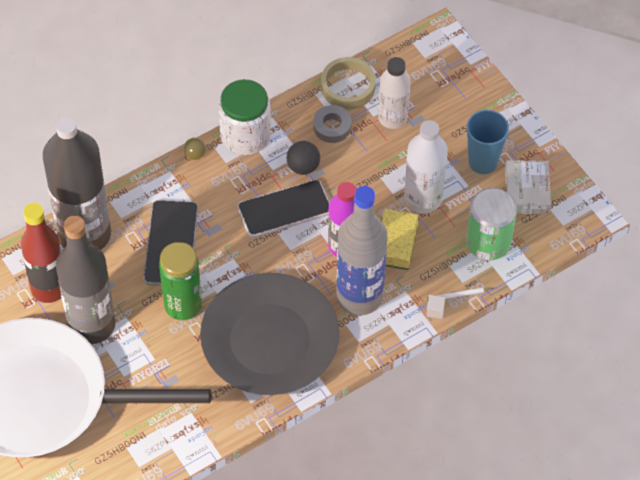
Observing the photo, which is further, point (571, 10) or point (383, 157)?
point (571, 10)

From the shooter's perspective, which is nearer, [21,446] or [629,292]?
[21,446]

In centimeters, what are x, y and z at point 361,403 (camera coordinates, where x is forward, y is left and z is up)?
(406.9, -8.1, -31.9)

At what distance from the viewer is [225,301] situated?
10.873ft

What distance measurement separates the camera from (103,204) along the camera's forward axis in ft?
10.810

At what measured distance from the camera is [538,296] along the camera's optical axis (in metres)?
4.197

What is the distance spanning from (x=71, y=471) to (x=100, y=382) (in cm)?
14.4

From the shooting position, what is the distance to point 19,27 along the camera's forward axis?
4.534m

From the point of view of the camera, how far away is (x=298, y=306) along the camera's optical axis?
3.322 metres

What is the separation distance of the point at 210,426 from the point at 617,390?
1150 mm

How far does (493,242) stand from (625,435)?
865 millimetres

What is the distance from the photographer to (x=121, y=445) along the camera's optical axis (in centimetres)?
320.1

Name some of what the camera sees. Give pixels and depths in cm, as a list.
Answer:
- bottle [40, 255]: 320.7 cm

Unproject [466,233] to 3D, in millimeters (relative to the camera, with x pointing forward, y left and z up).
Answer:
(3404, -239, 11)

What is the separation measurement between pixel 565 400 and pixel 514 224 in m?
0.838

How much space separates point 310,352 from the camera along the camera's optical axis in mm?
3280

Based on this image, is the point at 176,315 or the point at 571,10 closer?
the point at 176,315

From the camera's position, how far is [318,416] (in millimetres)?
4053
